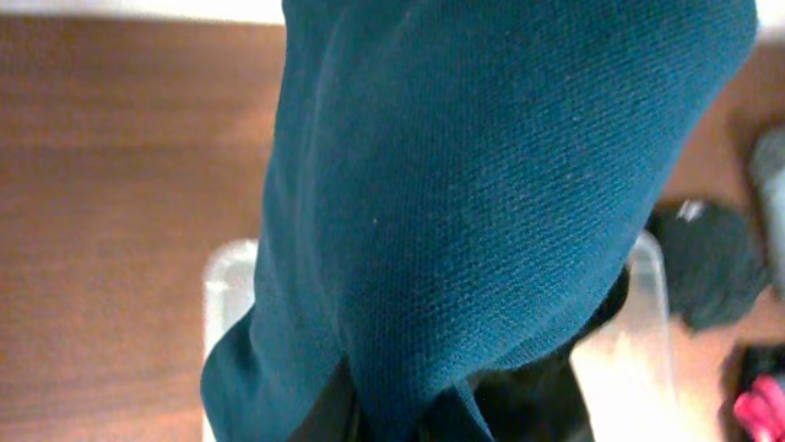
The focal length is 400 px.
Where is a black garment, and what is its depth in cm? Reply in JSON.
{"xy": [718, 276], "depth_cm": 48.5}
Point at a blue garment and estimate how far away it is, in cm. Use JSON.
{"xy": [467, 194], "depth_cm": 6.9}
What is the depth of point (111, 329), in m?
0.389
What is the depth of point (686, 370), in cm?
49.7
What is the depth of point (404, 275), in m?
0.071
